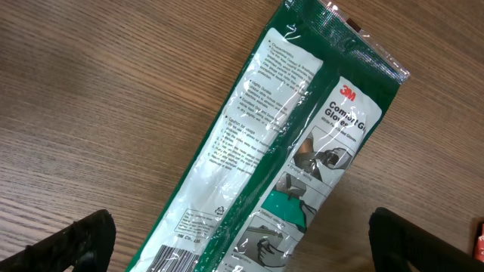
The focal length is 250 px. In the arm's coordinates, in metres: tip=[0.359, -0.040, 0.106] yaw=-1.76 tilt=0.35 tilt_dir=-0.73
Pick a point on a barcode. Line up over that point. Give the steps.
Barcode: pixel (175, 260)
Where the gripper would land: (217, 158)
Error right in the picture ≈ -0.035 m
Error up in the picture ≈ -0.088 m
Picture right, in the arm's axes = (cos(yaw), sin(yaw)) = (cos(-1.76), sin(-1.76)) = (-0.188, -0.982)
Picture up, in the arm's axes = (-sin(yaw), cos(yaw)) = (0.982, -0.188)
Move = error right · picture right + error up · picture up = -0.035 · (-0.188, -0.982) + (-0.088) · (0.982, -0.188) = (-0.080, 0.051) m
New position = tip + move = (0.359, -0.040) + (-0.080, 0.051) = (0.279, 0.011) m
Distance to move = √((-0.080)² + 0.051²) = 0.095 m
Already lined up (within 0.02 m)? 0.095 ≥ 0.02, so no
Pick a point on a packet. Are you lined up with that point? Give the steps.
Packet: pixel (320, 80)
Where the gripper would land: (217, 158)
Error right in the picture ≈ 0.085 m
Error up in the picture ≈ 0.062 m
Picture right, in the arm's axes = (cos(yaw), sin(yaw)) = (cos(-1.76), sin(-1.76)) = (-0.188, -0.982)
Picture up, in the arm's axes = (-sin(yaw), cos(yaw)) = (0.982, -0.188)
Move = error right · picture right + error up · picture up = 0.085 · (-0.188, -0.982) + 0.062 · (0.982, -0.188) = (0.045, -0.095) m
New position = tip + move = (0.359, -0.040) + (0.045, -0.095) = (0.404, -0.135) m
Distance to move = √(0.045² + (-0.095)²) = 0.105 m
Lined up (within 0.02 m)? 0.105 ≥ 0.02, so no
